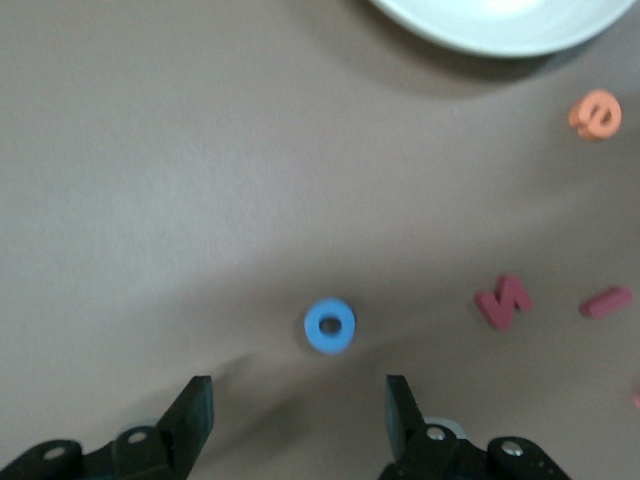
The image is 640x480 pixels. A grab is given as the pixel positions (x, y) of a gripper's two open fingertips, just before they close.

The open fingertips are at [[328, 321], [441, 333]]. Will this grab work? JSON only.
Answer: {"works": false, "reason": "finger_hits_object"}

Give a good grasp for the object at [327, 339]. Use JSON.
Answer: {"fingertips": [[292, 354], [362, 292]]}

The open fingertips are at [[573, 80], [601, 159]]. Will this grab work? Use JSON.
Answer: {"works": true}

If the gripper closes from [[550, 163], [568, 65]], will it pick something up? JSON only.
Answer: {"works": false, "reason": "slips"}

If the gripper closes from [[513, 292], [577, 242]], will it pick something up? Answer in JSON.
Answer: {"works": false, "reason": "finger_hits_object"}

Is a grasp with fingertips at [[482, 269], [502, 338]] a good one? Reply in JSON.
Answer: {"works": true}

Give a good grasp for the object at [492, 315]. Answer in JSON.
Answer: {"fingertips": [[466, 327], [532, 275]]}

